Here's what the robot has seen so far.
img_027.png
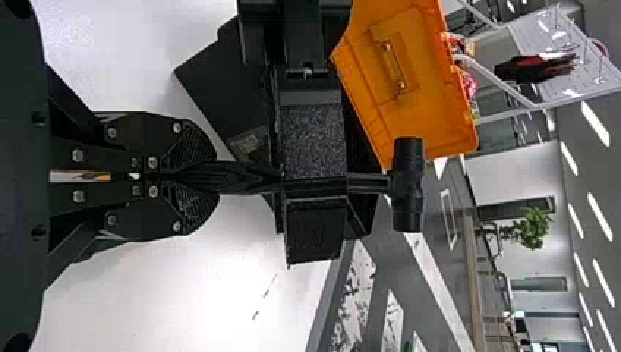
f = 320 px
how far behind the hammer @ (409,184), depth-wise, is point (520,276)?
9.30 metres

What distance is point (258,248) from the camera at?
0.49 metres

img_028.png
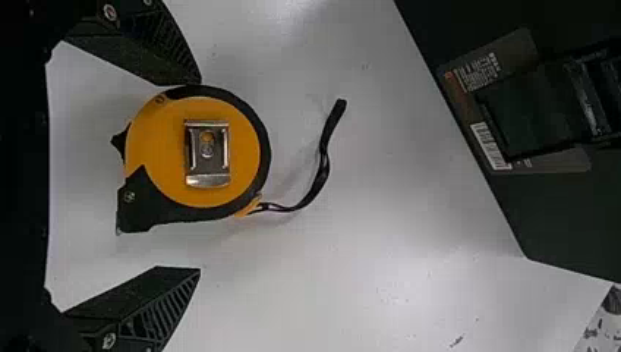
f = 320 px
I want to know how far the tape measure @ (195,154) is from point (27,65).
0.08 metres

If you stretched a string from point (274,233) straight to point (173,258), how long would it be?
0.06 metres

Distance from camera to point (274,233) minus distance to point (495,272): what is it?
-0.09 metres

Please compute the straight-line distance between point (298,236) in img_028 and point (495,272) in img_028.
0.21 metres

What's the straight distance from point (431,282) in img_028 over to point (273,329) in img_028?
0.14 metres

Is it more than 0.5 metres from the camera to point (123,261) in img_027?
Nope

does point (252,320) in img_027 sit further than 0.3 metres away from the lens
Yep

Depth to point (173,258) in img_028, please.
0.19 metres

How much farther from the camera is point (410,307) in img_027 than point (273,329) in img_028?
3.08 metres

